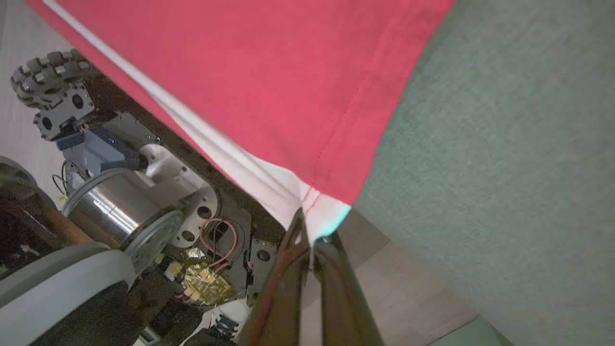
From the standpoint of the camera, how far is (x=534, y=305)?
16.7 centimetres

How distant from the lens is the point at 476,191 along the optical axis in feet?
0.496

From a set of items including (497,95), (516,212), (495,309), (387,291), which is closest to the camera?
(497,95)

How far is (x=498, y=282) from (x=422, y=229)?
69 millimetres

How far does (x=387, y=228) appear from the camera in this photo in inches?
7.14

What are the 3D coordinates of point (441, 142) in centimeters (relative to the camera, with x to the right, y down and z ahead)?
(8.3, -3.1, 14.6)

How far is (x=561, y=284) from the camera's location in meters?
0.156

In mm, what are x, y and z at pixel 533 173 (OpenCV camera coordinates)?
(135, -12, 138)

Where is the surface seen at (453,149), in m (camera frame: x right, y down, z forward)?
(0.090, -0.027, 0.145)

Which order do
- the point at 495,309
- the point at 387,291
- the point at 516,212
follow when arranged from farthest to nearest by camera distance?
the point at 387,291 → the point at 495,309 → the point at 516,212

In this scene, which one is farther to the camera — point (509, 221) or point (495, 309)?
point (495, 309)

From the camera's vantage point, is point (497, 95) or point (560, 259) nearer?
point (497, 95)

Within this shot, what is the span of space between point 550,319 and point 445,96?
18.4 centimetres

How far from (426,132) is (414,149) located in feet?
0.039

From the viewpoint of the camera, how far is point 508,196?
0.147 m

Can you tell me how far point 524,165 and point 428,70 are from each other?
8.0 cm

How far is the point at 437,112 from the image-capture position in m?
0.140

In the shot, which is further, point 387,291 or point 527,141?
point 387,291

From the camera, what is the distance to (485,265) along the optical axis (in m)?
0.168

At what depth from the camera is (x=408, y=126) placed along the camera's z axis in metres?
0.149

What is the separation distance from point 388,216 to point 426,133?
0.210 ft

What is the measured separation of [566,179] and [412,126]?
95 mm

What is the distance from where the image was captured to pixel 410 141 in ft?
0.497
